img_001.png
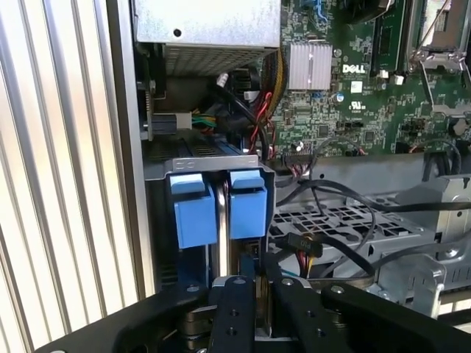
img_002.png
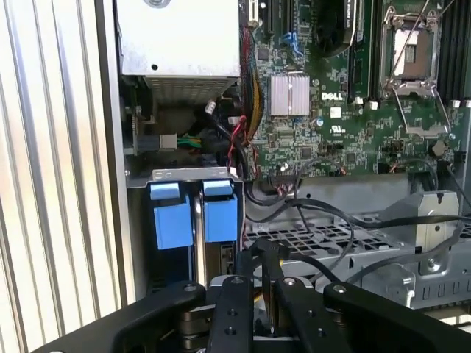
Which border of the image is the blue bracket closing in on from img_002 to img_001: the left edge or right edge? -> Right edge
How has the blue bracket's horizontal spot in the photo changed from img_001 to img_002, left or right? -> Left
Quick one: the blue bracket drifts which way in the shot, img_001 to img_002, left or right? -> Left
